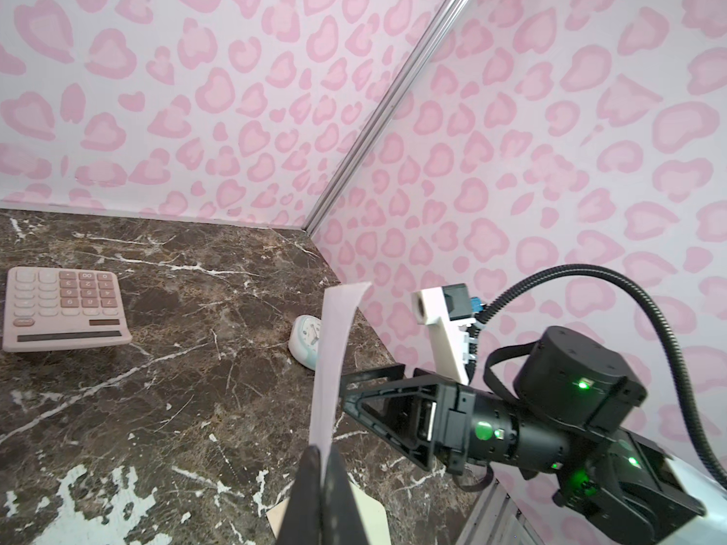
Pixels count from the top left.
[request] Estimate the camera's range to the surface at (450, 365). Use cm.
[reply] Around 31.1 cm.
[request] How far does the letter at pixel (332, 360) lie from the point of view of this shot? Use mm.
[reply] Around 85 mm.
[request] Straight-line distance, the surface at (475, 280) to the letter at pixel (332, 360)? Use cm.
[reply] Around 71.5 cm.
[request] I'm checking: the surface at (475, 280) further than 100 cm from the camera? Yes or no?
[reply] No.
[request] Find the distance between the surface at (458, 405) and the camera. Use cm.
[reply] Around 27.3 cm.
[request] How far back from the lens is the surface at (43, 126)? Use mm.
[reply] Around 409 mm.
